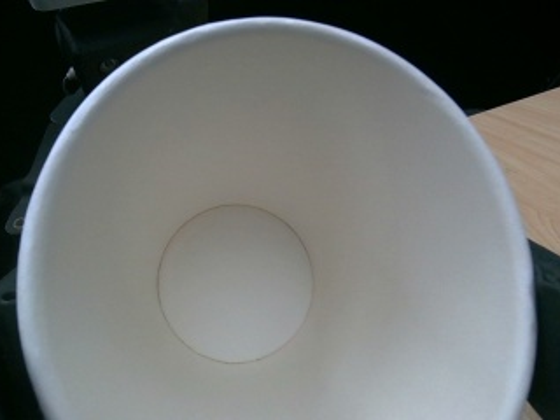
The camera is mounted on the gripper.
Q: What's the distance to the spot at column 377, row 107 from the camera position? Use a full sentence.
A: The scene depth at the spot at column 377, row 107 is 7.8 cm.
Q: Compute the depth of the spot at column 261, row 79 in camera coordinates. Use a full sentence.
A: The spot at column 261, row 79 sits 7.8 cm from the camera.
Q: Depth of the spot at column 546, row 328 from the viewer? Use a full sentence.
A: The camera sees the spot at column 546, row 328 at a depth of 6.8 cm.
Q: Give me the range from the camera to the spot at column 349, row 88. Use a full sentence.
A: Seen from the camera, the spot at column 349, row 88 lies at a depth of 7.8 cm.
